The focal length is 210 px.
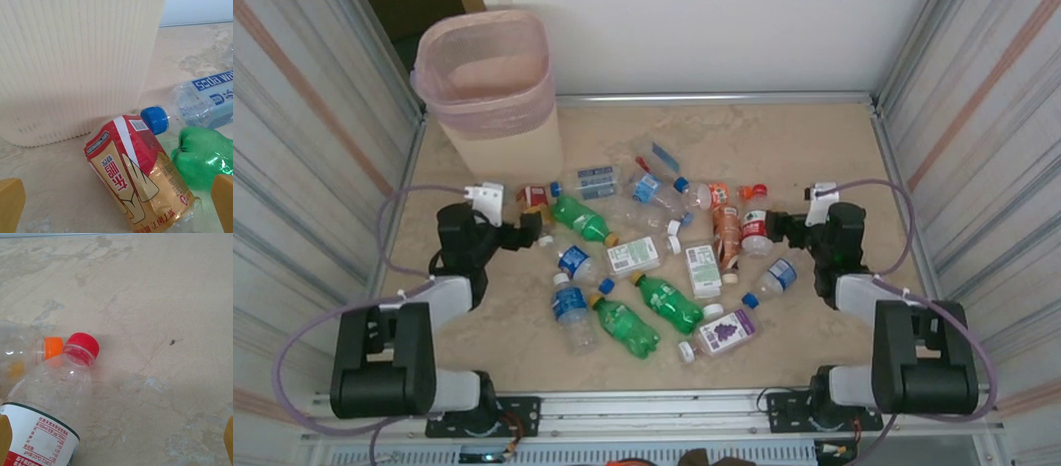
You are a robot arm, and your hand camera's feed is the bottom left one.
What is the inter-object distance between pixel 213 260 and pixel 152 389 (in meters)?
0.23

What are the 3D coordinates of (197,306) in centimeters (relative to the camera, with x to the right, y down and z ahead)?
(10.0, -5.3, 26.2)

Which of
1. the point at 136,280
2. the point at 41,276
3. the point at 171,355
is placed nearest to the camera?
the point at 171,355

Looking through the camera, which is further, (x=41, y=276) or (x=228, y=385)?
(x=41, y=276)

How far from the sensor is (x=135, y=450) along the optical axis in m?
0.17

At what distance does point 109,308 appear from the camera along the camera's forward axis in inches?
10.77

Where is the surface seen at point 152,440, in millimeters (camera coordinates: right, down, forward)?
(29, 74, 174)

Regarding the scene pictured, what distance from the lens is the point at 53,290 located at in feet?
1.01

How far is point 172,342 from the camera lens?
0.23 m

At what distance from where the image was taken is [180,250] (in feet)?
1.12

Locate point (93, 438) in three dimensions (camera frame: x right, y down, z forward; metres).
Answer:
(-0.019, 0.074, 0.179)

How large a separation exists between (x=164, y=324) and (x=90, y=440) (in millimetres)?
149

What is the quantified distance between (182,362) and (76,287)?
18.4 cm

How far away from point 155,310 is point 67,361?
138mm

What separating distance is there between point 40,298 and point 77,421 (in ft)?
0.68

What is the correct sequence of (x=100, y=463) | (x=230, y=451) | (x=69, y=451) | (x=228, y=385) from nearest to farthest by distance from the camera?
(x=230, y=451) < (x=69, y=451) < (x=100, y=463) < (x=228, y=385)

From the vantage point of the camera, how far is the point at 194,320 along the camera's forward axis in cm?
24.9

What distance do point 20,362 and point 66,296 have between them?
122 mm

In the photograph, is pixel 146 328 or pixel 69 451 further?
pixel 146 328

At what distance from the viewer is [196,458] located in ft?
0.54

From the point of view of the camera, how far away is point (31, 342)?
21.7 centimetres

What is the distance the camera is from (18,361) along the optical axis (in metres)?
0.21

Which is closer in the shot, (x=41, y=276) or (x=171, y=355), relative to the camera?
(x=171, y=355)
